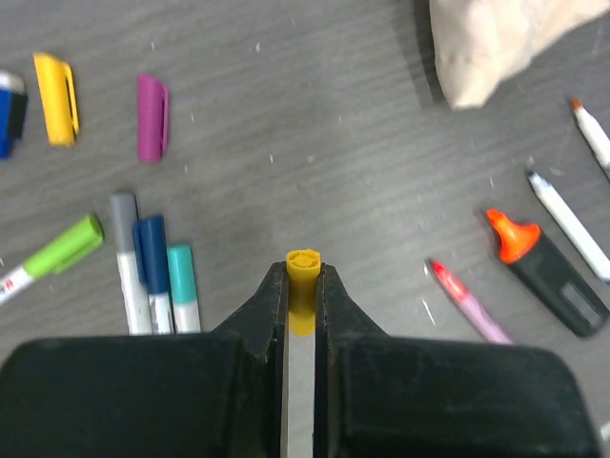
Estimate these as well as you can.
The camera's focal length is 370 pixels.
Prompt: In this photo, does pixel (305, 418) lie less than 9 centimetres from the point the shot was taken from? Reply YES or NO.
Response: NO

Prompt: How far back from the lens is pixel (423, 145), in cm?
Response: about 20.7 centimetres

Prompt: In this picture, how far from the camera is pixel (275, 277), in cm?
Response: about 12.6 centimetres

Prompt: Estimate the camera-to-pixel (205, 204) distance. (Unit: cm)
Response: about 20.0 centimetres

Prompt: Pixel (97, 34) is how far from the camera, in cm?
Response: about 18.7 centimetres

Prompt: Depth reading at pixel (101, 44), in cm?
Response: about 18.7 centimetres

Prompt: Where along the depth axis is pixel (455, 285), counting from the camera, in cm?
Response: about 20.9 centimetres

